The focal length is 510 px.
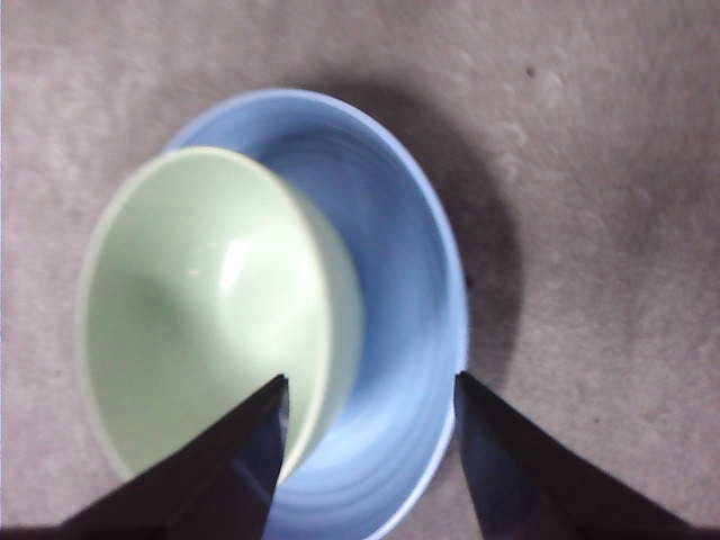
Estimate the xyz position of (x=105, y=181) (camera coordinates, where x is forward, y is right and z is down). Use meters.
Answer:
(0.322, -0.167, -0.055)

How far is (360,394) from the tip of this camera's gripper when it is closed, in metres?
0.10

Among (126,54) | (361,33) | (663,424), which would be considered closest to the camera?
(663,424)

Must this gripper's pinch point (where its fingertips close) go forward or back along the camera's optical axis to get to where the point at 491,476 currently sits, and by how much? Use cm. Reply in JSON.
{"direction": "back", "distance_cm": 2.9}

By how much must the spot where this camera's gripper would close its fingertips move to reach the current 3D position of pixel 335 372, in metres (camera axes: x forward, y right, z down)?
(0.051, -0.012, 0.006)

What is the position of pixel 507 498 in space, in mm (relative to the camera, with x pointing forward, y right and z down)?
(87, 24, 39)

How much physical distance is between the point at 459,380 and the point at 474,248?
87mm

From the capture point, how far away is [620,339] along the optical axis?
0.549 ft

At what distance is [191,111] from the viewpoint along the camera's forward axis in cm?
28.1

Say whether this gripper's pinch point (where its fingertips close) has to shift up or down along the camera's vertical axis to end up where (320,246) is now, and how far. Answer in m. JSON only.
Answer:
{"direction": "up", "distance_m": 0.037}

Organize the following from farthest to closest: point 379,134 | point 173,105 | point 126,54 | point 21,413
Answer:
point 21,413
point 126,54
point 173,105
point 379,134

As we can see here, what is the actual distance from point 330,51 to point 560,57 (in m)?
0.10

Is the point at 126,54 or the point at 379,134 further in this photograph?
the point at 126,54

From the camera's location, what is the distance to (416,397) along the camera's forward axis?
0.655 ft

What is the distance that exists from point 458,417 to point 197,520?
2.35 inches

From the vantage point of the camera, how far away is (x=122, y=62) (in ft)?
1.04

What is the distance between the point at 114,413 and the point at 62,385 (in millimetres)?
159

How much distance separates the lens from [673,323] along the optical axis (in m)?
0.16

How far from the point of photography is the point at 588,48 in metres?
0.17

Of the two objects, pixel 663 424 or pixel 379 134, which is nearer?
pixel 663 424

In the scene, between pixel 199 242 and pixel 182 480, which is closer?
pixel 182 480

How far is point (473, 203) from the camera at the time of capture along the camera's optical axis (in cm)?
19.5

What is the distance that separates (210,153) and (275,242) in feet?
0.19

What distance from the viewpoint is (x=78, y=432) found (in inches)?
13.04

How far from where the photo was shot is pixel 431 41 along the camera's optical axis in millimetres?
206

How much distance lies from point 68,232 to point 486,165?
0.951ft

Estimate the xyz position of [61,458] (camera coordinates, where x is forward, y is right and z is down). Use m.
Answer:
(0.341, -0.206, 0.128)
